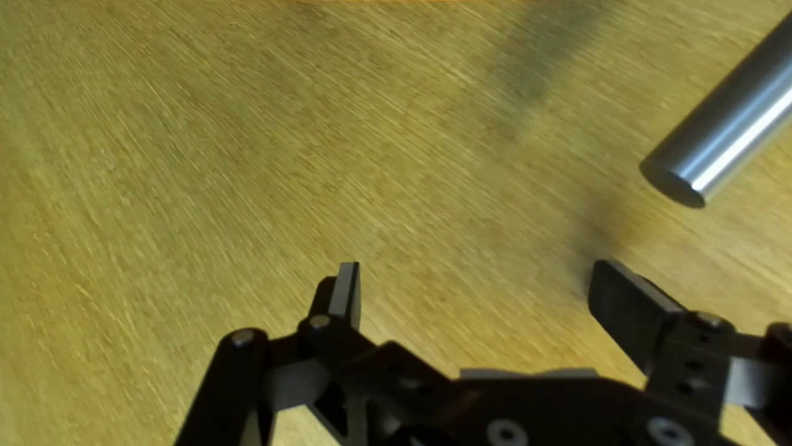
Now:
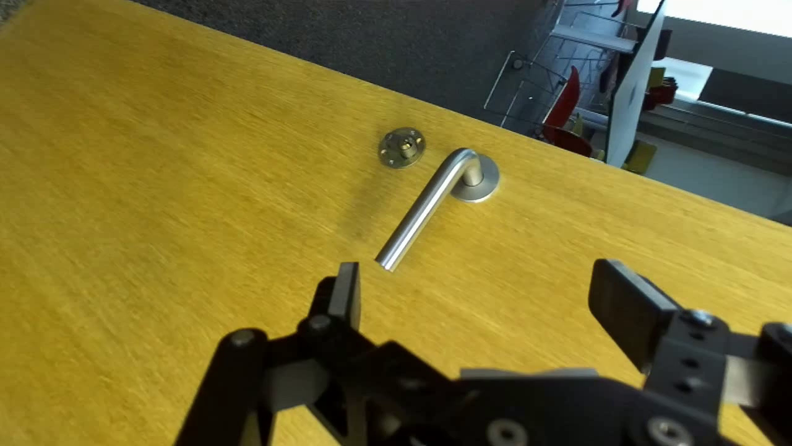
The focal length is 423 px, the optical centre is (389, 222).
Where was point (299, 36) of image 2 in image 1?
out of view
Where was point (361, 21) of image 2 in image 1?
out of view
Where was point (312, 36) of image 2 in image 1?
out of view
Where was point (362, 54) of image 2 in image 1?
out of view
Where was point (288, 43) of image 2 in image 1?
out of view
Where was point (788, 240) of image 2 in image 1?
out of view
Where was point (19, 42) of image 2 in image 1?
out of view
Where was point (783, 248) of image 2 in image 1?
out of view
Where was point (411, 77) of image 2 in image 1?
out of view
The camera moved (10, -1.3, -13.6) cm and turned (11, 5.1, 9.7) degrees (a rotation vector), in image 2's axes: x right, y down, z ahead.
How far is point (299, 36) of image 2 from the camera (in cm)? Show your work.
Same point in image 1: out of view, so can't triangulate
Depth ≈ 151.4 cm
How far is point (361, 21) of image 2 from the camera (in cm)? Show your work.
Same point in image 1: out of view, so can't triangulate
Depth ≈ 167.4 cm
